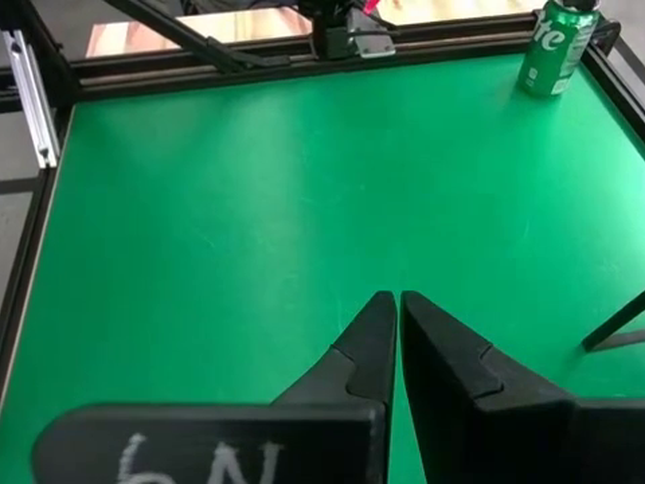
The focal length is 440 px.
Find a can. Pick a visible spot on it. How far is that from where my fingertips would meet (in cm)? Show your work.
Where the fingertips would meet: pixel (405, 311), depth ≈ 10.9 cm
Can: pixel (575, 24), depth ≈ 50.1 cm
Ahead = object depth - fingertip depth = 50.1 - 10.9 = 39.2 cm
Right of the fingertips ≈ 23.6 cm
Down from the fingertips ≈ -26.4 cm
Straight-line distance = √(ahead² + right² + down²) = √(39.2² + 23.6² + (-26.4)²) = 52.8 cm
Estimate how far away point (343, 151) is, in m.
0.536
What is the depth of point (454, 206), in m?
0.491
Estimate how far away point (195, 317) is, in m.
0.415
